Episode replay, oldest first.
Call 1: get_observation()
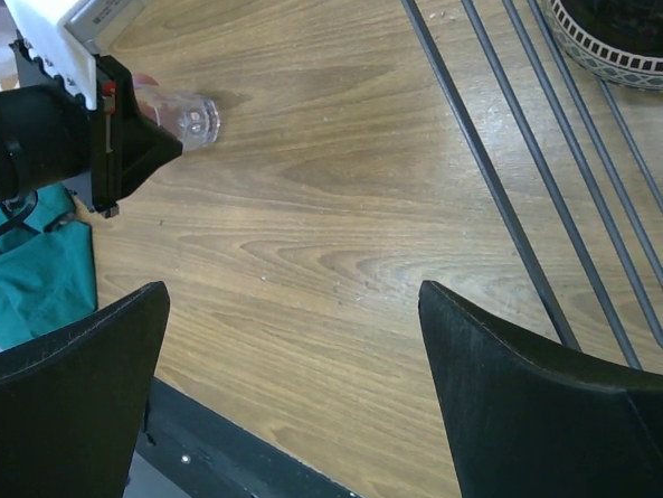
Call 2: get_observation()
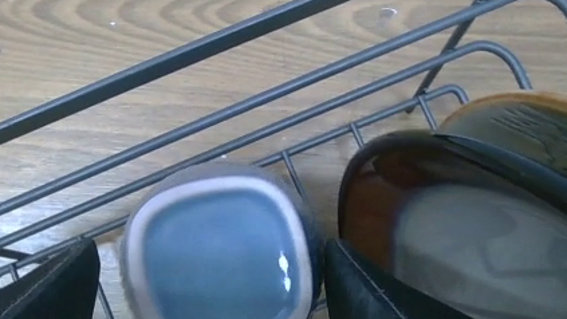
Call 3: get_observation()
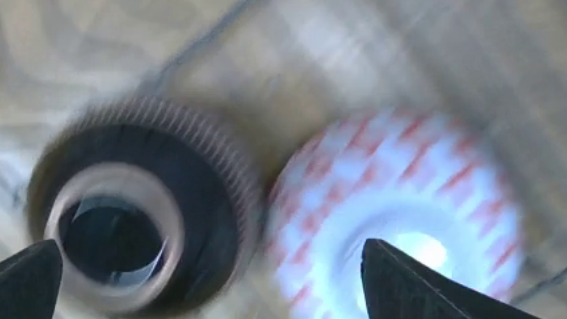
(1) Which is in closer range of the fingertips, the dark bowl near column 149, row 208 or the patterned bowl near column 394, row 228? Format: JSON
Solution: {"answer": "dark bowl"}
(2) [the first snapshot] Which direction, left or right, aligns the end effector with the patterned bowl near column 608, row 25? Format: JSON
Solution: {"answer": "right"}
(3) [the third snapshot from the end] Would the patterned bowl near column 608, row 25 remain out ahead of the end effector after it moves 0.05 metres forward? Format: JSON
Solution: {"answer": true}
